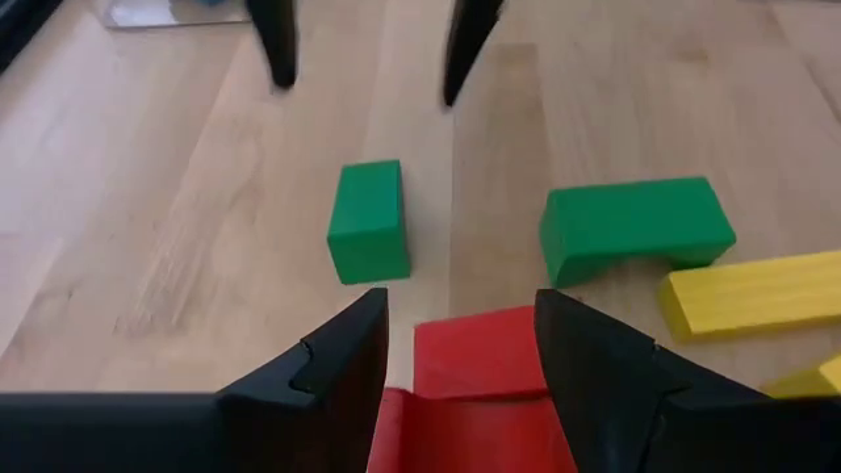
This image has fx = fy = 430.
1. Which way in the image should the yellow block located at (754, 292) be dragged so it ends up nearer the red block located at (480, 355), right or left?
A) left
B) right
A
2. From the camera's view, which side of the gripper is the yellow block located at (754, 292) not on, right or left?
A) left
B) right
A
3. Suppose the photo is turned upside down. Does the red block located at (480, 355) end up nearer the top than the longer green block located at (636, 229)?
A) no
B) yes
B
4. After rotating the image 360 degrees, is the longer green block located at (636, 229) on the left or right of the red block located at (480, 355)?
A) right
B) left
A
